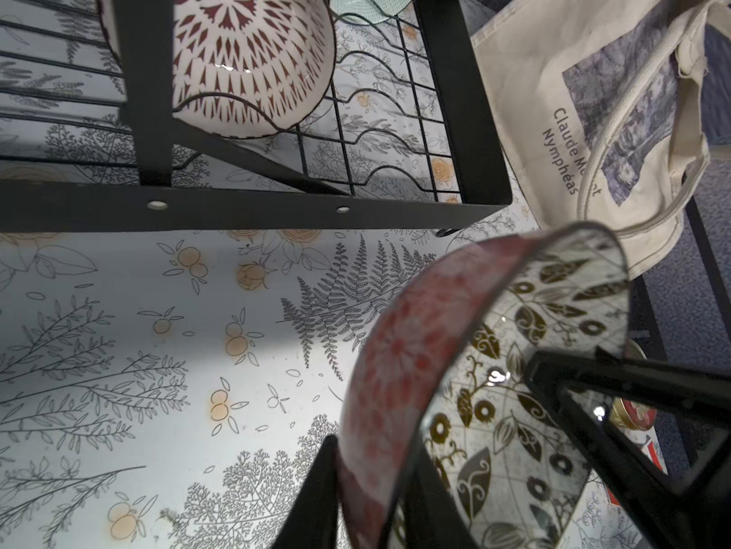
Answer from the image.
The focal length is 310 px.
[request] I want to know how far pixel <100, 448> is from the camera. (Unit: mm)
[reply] ~157 mm.
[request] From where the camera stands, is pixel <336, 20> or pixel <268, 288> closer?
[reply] Pixel <268, 288>.
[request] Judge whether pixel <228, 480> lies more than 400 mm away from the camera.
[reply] No.
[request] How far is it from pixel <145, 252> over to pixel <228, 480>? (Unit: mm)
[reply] ~134 mm.
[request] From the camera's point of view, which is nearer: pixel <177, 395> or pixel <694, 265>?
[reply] Pixel <177, 395>.
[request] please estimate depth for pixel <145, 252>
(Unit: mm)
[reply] ~185 mm.
